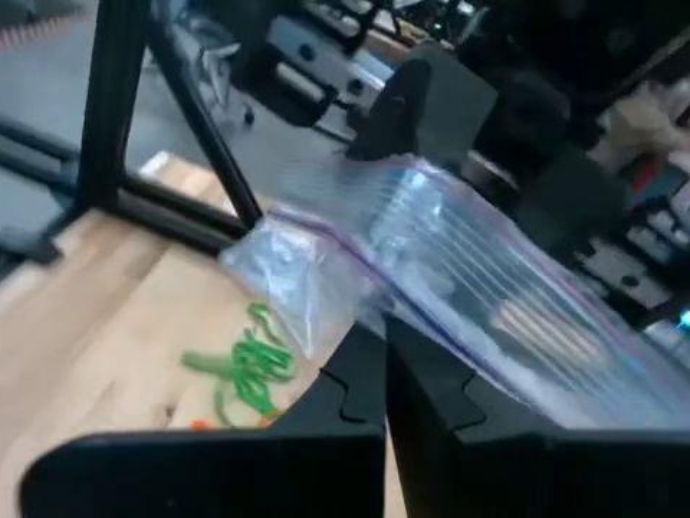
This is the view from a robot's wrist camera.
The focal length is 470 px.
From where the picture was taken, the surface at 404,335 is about 4 in away.
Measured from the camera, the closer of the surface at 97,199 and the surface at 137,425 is the surface at 137,425.
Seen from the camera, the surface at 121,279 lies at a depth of 18 in.
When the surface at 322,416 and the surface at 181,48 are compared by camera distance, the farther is the surface at 181,48.
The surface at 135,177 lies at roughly 22 in from the camera.
